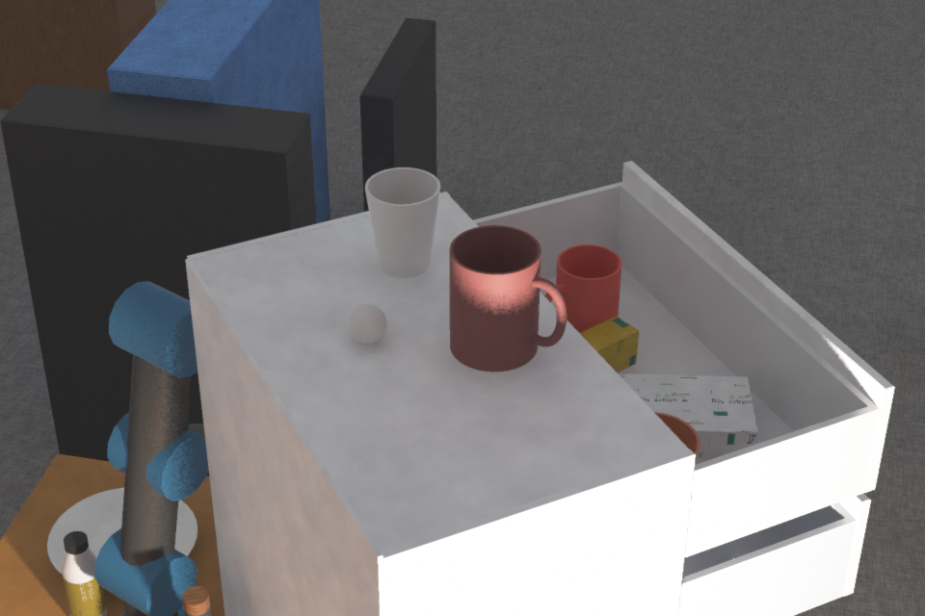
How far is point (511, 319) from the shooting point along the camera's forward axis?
157.5 centimetres

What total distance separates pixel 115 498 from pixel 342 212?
2.339 m

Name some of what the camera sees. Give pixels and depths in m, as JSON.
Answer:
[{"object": "mug", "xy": [498, 300], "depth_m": 1.560}]

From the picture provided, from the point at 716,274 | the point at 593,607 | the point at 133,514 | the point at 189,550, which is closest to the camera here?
the point at 593,607

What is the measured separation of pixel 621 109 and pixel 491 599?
147.94 inches

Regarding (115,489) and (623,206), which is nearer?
(623,206)

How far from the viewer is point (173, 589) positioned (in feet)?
6.601

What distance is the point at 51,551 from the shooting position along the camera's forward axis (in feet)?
7.300

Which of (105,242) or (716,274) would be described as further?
(105,242)

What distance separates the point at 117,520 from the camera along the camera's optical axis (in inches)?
90.73

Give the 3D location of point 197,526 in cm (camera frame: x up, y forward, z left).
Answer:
(-30.4, 226.6, 36.8)

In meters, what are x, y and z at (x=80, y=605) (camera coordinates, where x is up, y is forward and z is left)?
(-0.385, 2.114, 0.494)

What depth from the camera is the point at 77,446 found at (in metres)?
3.654

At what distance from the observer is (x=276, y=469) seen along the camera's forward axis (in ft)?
5.386

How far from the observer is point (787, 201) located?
464.8 cm

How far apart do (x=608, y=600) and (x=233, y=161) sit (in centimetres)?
176.6

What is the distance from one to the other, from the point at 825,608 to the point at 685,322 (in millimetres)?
1605

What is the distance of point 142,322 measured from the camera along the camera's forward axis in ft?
6.094
